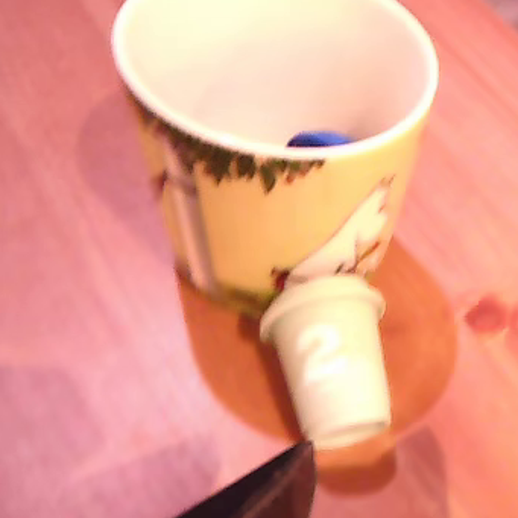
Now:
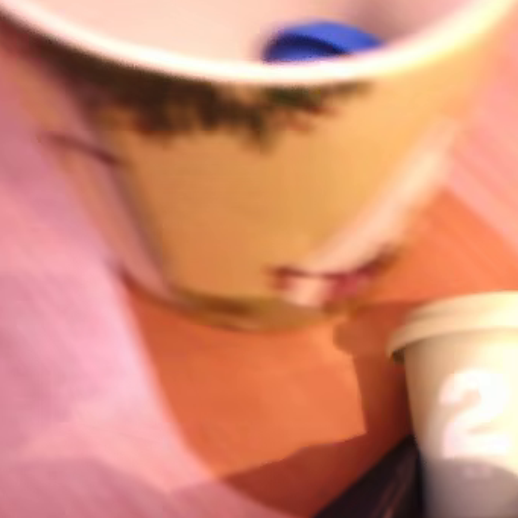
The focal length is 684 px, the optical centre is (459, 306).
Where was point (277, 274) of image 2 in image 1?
[275, 275]
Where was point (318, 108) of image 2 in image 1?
[300, 174]
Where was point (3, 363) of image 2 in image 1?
[99, 319]
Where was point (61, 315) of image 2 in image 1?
[139, 296]
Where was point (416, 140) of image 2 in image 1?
[360, 200]
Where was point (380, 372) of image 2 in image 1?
hidden
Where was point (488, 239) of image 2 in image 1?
[428, 284]
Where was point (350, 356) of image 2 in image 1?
hidden
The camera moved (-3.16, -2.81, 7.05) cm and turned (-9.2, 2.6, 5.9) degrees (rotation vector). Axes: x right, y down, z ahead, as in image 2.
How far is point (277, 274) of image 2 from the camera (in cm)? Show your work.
Same point in image 1: (275, 275)
Lens distortion: small
With the camera's turn undone = (275, 275) rotated by (9.2, -2.6, -5.9) degrees = (229, 184)
Parallax in y = 184 - 274 = -90 px
Pixels from centre = 184 - 306 = -122 px
Depth = (focal length * move down - pixels from centre * move ahead) / parallax = (684 * (-2.81) - (-122) * 7.05) / (-90) = (-1922.04 - (-860.1)) / (-90) = -1061.94 / (-90) = 11.8 cm
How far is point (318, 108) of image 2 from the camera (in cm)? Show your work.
Same point in image 1: (300, 174)
Lens distortion: small
With the camera's turn undone = (300, 174) rotated by (9.2, -2.6, -5.9) degrees = (240, 73)
Parallax in x = 240 - 318 = -78 px
Pixels from centre = 240 - 459 = -219 px
Depth = (focal length * move right - pixels from centre * move ahead) / parallax = (684 * (-3.16) - (-219) * 7.05) / (-78) = (-2161.44 - (-1543.95)) / (-78) = -617.49 / (-78) = 7.9 cm
